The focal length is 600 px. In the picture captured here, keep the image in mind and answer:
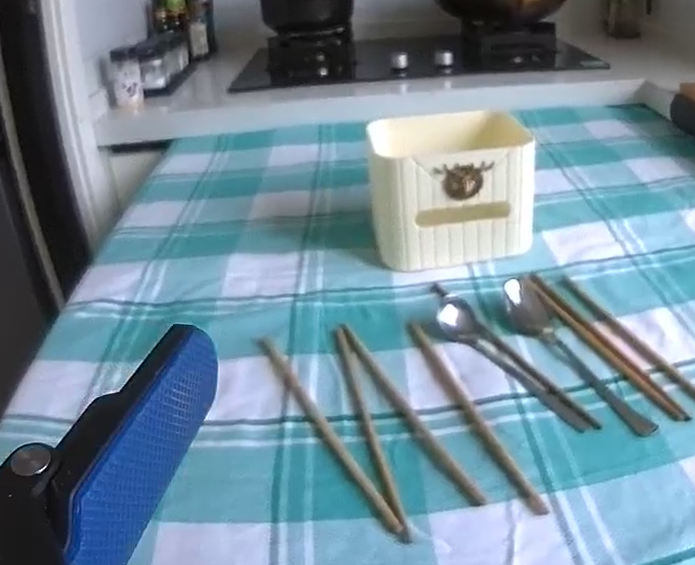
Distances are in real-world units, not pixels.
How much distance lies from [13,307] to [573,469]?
46.06 inches

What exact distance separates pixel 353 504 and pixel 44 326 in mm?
1027

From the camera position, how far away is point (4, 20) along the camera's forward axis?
85.0 centimetres

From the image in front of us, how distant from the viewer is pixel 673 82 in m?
0.949

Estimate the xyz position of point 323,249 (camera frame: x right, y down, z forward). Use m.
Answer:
(-0.027, -0.037, 0.678)

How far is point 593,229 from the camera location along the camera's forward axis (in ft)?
2.129

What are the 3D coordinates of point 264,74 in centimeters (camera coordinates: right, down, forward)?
(-18.1, -42.1, 118.8)

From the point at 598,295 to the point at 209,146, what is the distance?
0.711 metres

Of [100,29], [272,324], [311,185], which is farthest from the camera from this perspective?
[100,29]

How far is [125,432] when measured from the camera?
0.091 metres

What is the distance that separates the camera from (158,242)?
72.3cm

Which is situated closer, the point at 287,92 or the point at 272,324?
the point at 272,324

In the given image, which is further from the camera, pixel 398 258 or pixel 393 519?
pixel 398 258

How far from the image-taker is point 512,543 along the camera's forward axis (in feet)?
1.099

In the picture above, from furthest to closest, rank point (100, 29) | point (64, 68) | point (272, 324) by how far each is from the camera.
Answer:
point (100, 29) > point (64, 68) > point (272, 324)

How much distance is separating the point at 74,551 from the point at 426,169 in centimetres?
52.1

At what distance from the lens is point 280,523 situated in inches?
14.69

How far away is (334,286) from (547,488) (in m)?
0.313

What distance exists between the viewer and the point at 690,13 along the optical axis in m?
1.089

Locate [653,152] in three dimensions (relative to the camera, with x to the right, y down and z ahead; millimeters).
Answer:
(466, -189, 817)

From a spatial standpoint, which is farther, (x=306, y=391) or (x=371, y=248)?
(x=371, y=248)

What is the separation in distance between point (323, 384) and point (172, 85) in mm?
907

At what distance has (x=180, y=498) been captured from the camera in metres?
0.395
